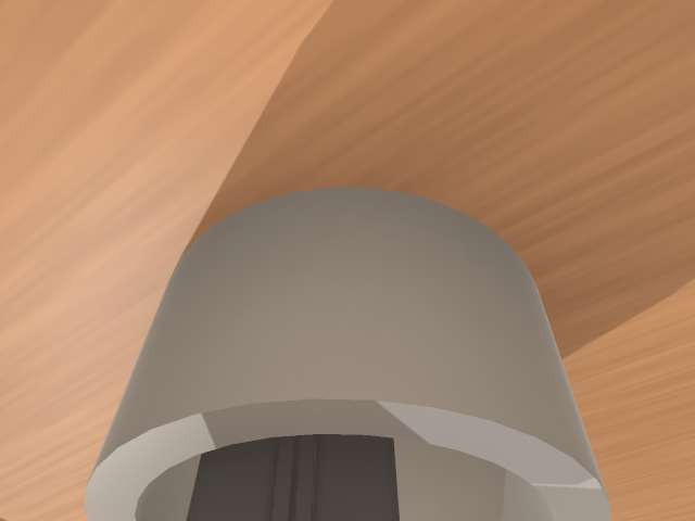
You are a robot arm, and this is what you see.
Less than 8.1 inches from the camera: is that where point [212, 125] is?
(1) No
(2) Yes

2

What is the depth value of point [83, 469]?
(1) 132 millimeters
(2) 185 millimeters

2

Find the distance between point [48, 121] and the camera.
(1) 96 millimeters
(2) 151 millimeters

1

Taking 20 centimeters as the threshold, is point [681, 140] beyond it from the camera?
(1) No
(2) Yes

1

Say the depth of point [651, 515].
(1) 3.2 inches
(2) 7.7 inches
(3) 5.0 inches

2

